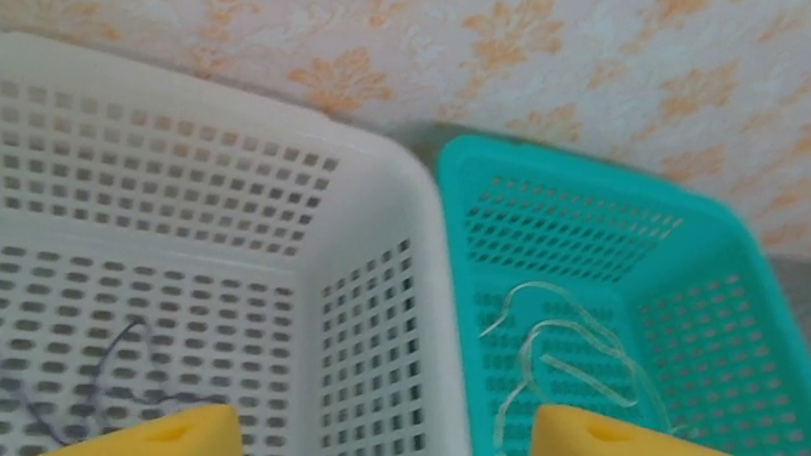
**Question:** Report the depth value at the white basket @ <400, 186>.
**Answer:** About 29.0 cm.

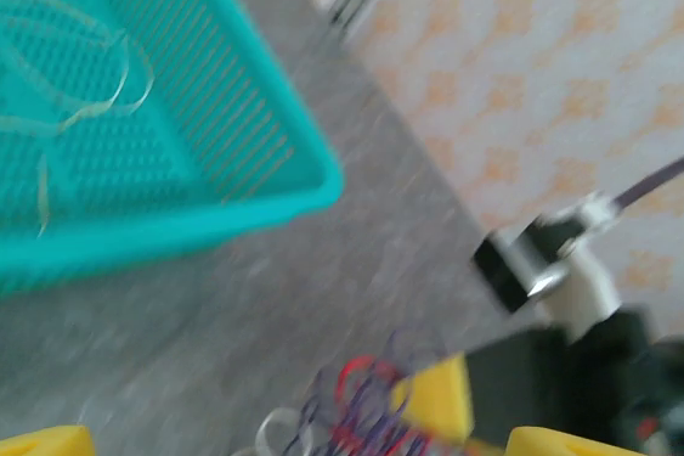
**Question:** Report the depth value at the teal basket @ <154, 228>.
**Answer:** About 21.3 cm.

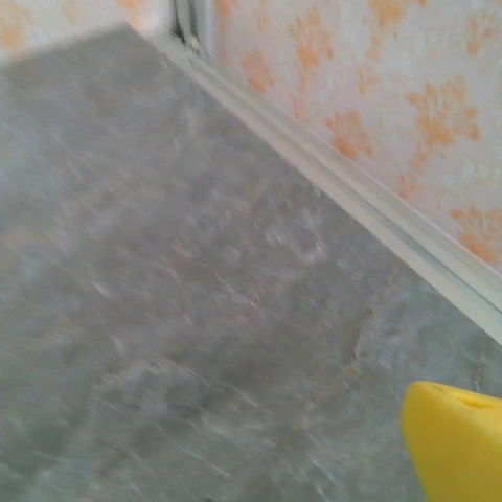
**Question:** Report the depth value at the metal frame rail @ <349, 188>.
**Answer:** About 29.8 cm.

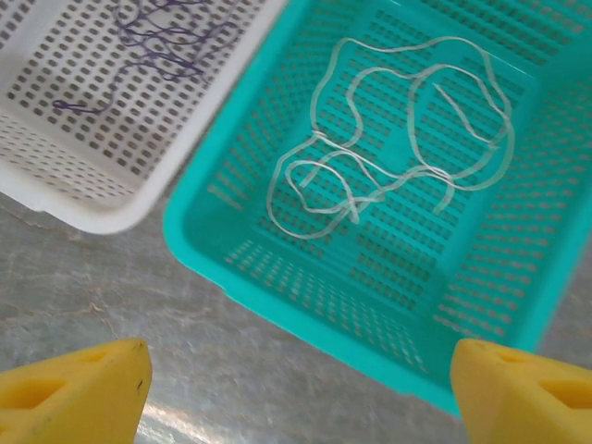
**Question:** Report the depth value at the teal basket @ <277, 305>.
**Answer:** About 23.7 cm.

